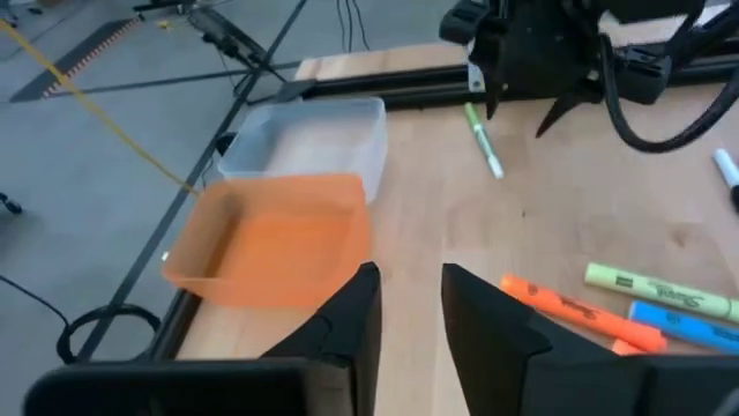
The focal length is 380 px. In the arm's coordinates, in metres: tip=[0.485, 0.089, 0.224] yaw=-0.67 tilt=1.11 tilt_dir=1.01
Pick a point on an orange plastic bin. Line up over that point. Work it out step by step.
Orange plastic bin: pixel (271, 244)
Going straight down, the gripper lands: below the image
Gap right in the image ≈ -0.174 m
Gap up in the image ≈ 0.202 m
Image right, in the arm's axes = (cos(yaw), sin(yaw)) = (cos(-0.67), sin(-0.67)) = (0.784, -0.621)
Image up, in the arm's axes = (-sin(yaw), cos(yaw)) = (0.621, 0.784)
Move = gap right · image right + gap up · image up = -0.174 · (0.784, -0.621) + 0.202 · (0.621, 0.784) = (-0.011, 0.266) m
Target = tip + move = (0.485, 0.089) + (-0.011, 0.266) = (0.474, 0.355) m
Distance to move = √((-0.011)² + 0.266²) = 0.266 m
Lined up before moving (within 0.02 m)? 0.266 ≥ 0.02, so no
